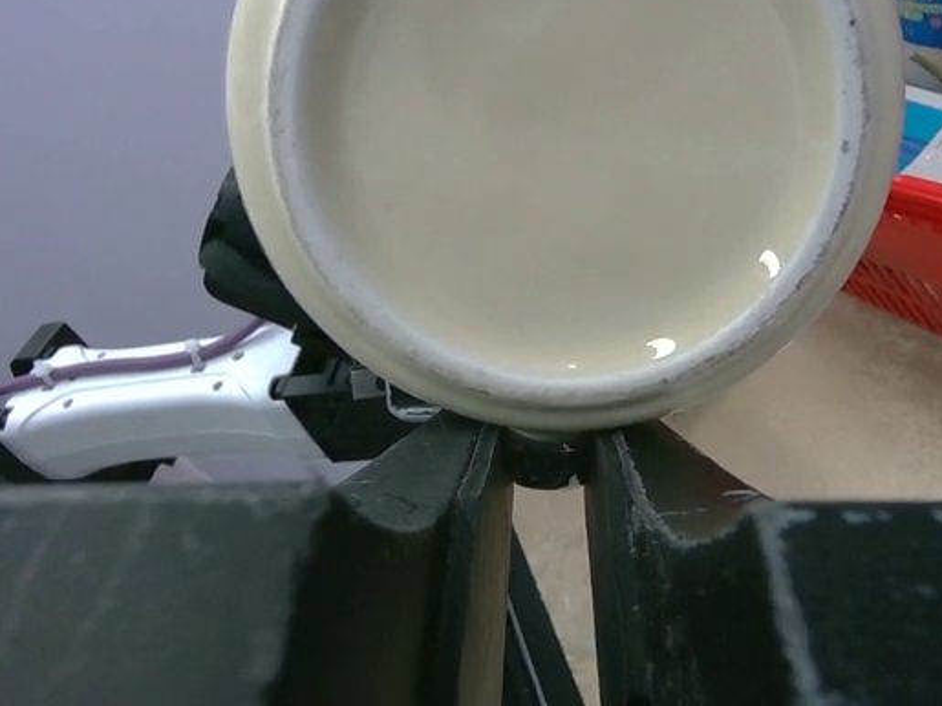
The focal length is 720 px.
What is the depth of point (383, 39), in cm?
8.4
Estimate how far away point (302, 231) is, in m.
0.085
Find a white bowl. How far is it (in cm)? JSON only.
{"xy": [567, 79], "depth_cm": 8.5}
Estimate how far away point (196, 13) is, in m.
0.631
